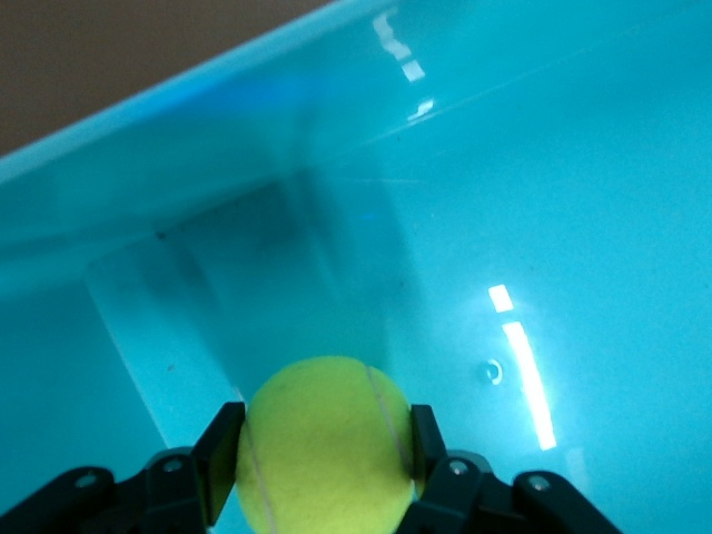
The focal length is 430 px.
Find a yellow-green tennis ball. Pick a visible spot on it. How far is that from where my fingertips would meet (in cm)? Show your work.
Where the fingertips would meet: at (330, 425), depth ≈ 16.4 cm
Yellow-green tennis ball: at (324, 446), depth ≈ 13.2 cm
Ahead = object depth - fingertip depth = 13.2 - 16.4 = -3.2 cm
Right of the fingertips ≈ 0.0 cm
Down from the fingertips ≈ -0.5 cm
Straight-line distance = sqrt(ahead^2 + right^2 + down^2) = sqrt((-3.2)^2 + 0.0^2 + (-0.5)^2) = 3.2 cm
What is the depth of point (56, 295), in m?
0.18
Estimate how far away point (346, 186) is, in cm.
17.6
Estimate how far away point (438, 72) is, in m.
0.13
